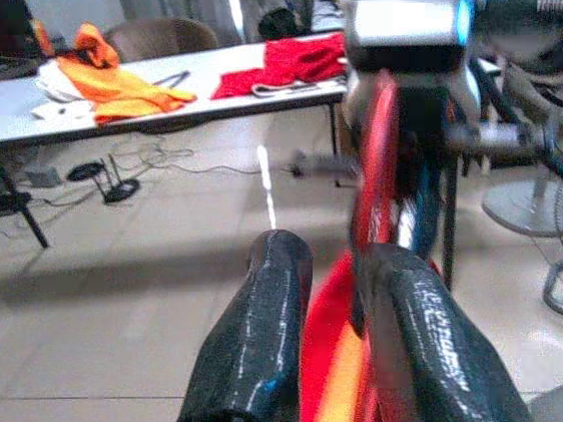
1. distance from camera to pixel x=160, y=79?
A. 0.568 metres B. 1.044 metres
B.
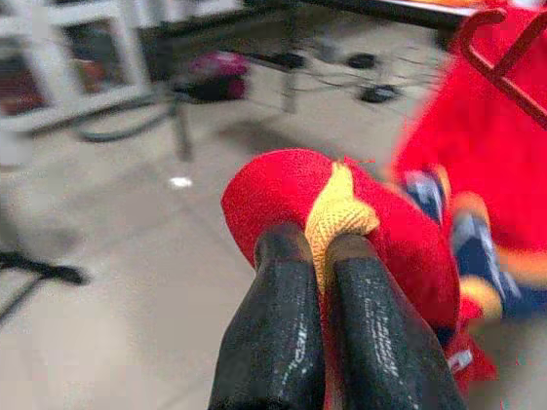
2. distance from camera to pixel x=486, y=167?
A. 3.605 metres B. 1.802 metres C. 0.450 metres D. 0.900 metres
C.
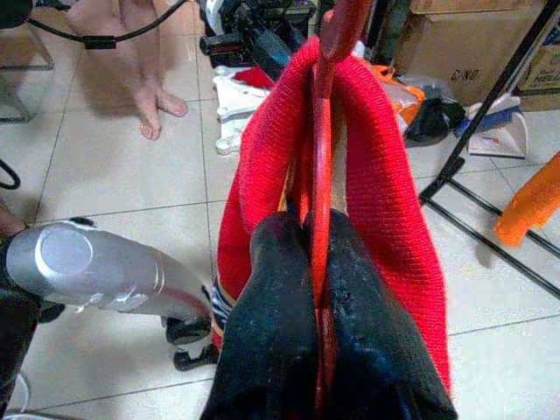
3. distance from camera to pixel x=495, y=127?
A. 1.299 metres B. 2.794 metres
A.
